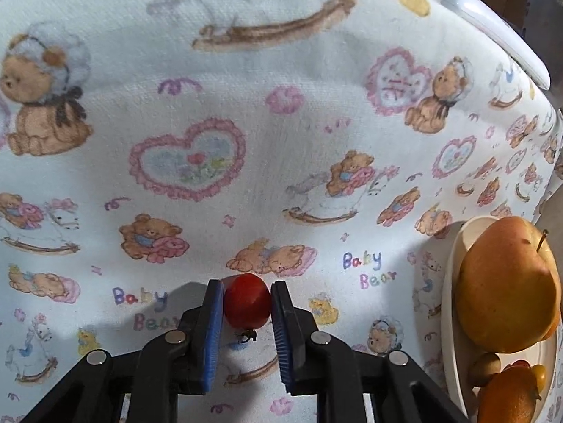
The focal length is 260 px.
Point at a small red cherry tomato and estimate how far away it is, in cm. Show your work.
Location: (246, 298)
Edge pixels: (244, 273), (249, 329)
Apparent span = sqrt((249 - 244)**2 + (329 - 273)**2) = 56 px
Real span ~ 2.7 cm
Distance from the camera = focal length * real span / apparent span = 260 * 2.7 / 56 = 12.5 cm
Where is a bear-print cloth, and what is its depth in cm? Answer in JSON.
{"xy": [321, 148], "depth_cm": 8.3}
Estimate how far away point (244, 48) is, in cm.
5.2
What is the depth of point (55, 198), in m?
0.073
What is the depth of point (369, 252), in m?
0.150
